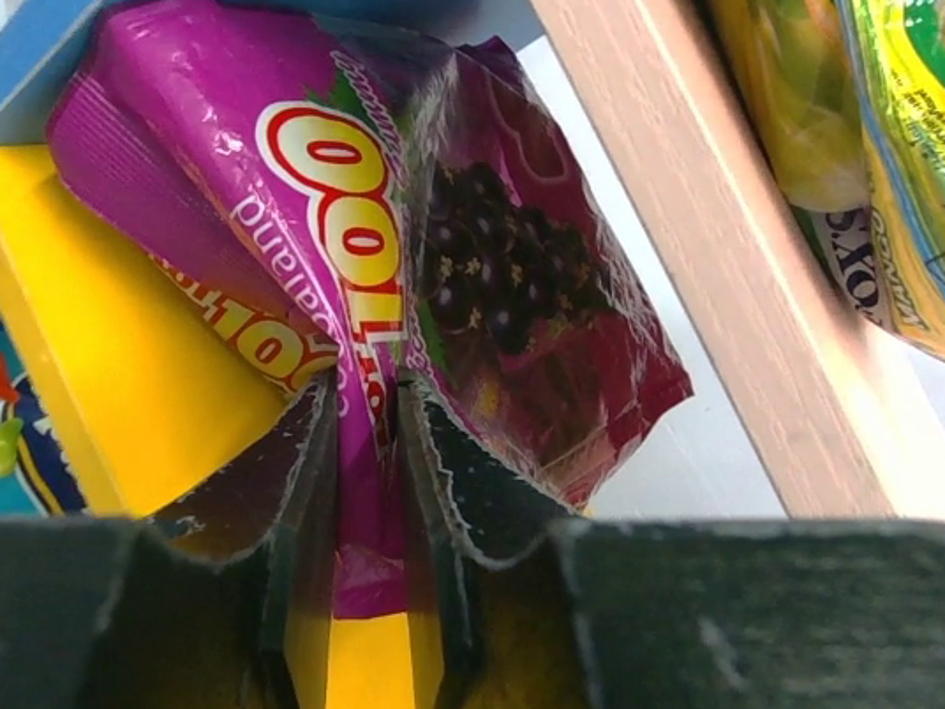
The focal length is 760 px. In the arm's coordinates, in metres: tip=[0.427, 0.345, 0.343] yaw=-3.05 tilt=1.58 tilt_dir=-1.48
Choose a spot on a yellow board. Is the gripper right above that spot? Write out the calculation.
Yellow board: at (157, 401)
Spot straight below the gripper: (367, 382)
Error right in the picture ≈ -0.013 m
Error up in the picture ≈ 0.012 m, after correcting for the viewing angle (in raw pixels, the point is below the landing spot)
Picture right, in the arm's axes = (cos(yaw), sin(yaw)) = (cos(-3.05), sin(-3.05)) = (-0.996, -0.091)
Picture up, in the arm's axes = (-sin(yaw), cos(yaw)) = (0.091, -0.996)
Move = error right * picture right + error up * picture up = -0.013 * (-0.996, -0.091) + 0.012 * (0.091, -0.996) = (0.014, -0.011) m
Goal = tip + move = (0.427, 0.345) + (0.014, -0.011) = (0.441, 0.334) m
Distance to move = sqrt(0.014^2 + (-0.011)^2) = 0.018 m
Lined up (within 0.02 m)? 0.018 < 0.02, so yes
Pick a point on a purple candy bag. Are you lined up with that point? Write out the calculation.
Purple candy bag: at (330, 161)
Spot straight below the gripper: (367, 382)
Error right in the picture ≈ -0.024 m
Error up in the picture ≈ 0.036 m
Picture right, in the arm's axes = (cos(yaw), sin(yaw)) = (cos(-3.05), sin(-3.05)) = (-0.996, -0.091)
Picture up, in the arm's axes = (-sin(yaw), cos(yaw)) = (0.091, -0.996)
Move = error right * picture right + error up * picture up = -0.024 * (-0.996, -0.091) + 0.036 * (0.091, -0.996) = (0.027, -0.034) m
Goal = tip + move = (0.427, 0.345) + (0.027, -0.034) = (0.454, 0.311) m
Distance to move = sqrt(0.027^2 + (-0.034)^2) = 0.043 m
Lined up (within 0.02 m)? 0.043 >= 0.02, so no
